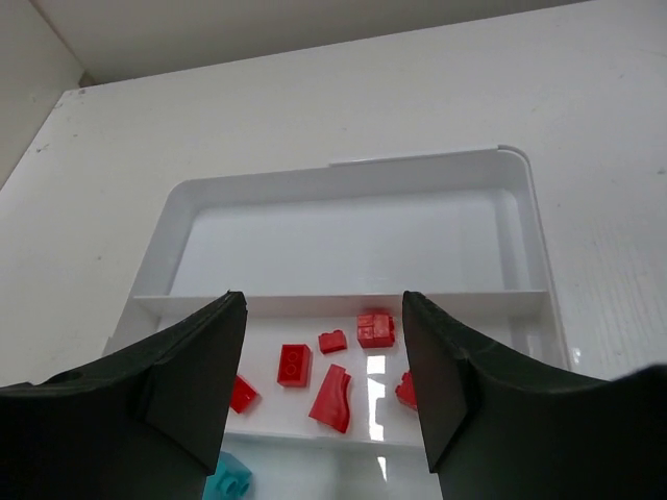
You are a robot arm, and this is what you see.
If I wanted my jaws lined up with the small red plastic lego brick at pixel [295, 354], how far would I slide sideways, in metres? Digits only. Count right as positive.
-0.019
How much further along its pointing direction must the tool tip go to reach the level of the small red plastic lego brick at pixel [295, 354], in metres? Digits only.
0.030
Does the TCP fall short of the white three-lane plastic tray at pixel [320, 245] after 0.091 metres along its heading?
yes
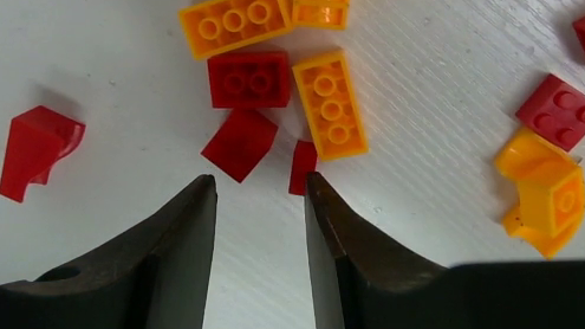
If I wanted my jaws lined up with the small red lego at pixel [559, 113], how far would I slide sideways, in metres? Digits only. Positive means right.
0.086
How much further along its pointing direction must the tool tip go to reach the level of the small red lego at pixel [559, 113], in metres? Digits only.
0.006
